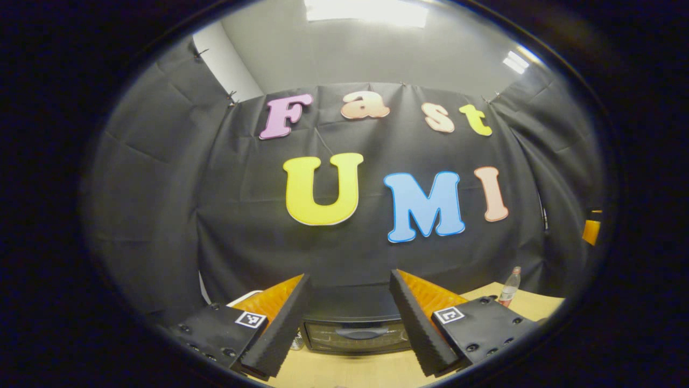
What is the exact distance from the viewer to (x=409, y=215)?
676 millimetres

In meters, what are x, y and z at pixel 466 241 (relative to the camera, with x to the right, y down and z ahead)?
(0.560, 0.223, 0.628)

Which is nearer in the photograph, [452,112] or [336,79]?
[452,112]

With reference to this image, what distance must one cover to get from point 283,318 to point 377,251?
61.7 cm

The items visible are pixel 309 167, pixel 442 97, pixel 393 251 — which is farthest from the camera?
pixel 442 97

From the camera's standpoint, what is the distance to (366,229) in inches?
26.31

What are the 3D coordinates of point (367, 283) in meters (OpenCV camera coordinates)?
(0.092, 0.385, 0.611)

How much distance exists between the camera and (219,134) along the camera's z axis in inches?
32.36

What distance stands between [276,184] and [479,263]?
107.1cm

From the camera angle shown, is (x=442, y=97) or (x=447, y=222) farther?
(x=442, y=97)

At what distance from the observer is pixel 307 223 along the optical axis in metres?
0.666

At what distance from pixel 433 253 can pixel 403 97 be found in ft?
3.336

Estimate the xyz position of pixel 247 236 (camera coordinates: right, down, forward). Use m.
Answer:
(-0.427, 0.189, 0.656)

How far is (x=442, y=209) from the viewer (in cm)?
67.4

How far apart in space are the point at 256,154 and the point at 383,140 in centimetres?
65.1

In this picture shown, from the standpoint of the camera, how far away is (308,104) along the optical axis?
897mm

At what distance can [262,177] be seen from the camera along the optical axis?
74.3 centimetres

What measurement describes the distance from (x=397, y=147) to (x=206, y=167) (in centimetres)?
103.6

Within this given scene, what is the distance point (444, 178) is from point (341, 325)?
77.3 cm

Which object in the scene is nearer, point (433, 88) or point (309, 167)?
point (309, 167)

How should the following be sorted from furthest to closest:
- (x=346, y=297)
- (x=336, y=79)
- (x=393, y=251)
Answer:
(x=336, y=79)
(x=393, y=251)
(x=346, y=297)

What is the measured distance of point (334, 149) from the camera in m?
0.773

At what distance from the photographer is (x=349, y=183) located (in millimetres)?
704
